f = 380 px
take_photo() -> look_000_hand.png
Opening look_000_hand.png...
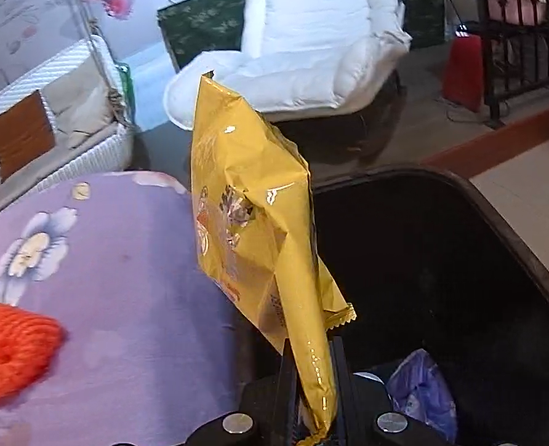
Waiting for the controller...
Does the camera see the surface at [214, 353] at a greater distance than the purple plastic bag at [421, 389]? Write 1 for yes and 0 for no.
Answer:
0
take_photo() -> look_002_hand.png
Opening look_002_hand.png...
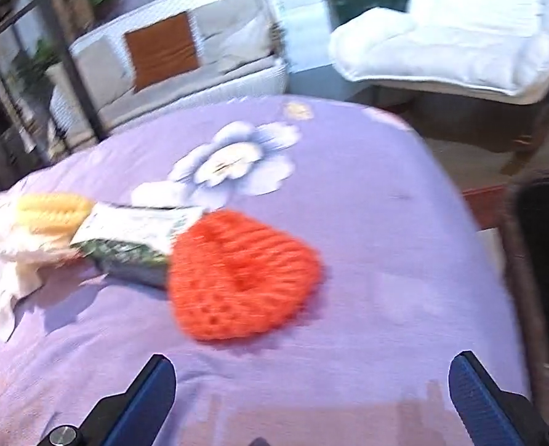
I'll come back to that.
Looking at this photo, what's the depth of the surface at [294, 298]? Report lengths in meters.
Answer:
I'd say 0.18 metres.
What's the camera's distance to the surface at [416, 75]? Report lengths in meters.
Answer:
The camera is 1.05 metres from the surface at [416, 75].
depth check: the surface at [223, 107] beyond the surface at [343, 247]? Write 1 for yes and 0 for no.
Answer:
1
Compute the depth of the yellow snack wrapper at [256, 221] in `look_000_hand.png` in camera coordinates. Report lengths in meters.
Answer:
I'd estimate 0.12 metres.
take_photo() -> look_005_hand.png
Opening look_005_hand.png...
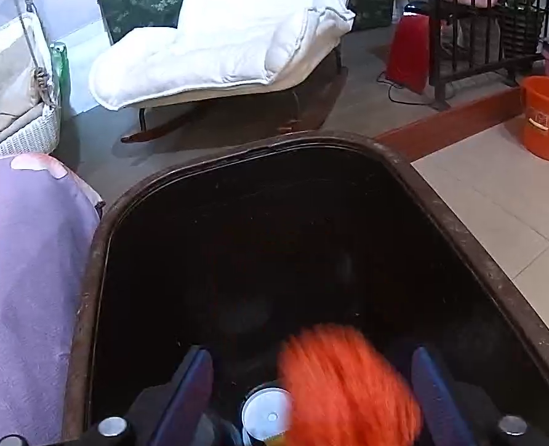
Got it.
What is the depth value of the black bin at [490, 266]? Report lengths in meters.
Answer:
I'd estimate 0.16 metres.
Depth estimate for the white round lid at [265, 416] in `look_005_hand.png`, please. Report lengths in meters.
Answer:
The camera is 0.36 metres from the white round lid at [265, 416] in `look_005_hand.png`.
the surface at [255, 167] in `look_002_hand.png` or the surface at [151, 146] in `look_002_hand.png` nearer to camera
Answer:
The closer one is the surface at [255, 167] in `look_002_hand.png`.
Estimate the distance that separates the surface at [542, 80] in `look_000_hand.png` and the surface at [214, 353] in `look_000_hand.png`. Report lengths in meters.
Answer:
I get 1.68 metres.
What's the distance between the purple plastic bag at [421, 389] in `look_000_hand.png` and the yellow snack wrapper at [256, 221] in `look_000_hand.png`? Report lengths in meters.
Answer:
Somewhere around 0.40 metres.
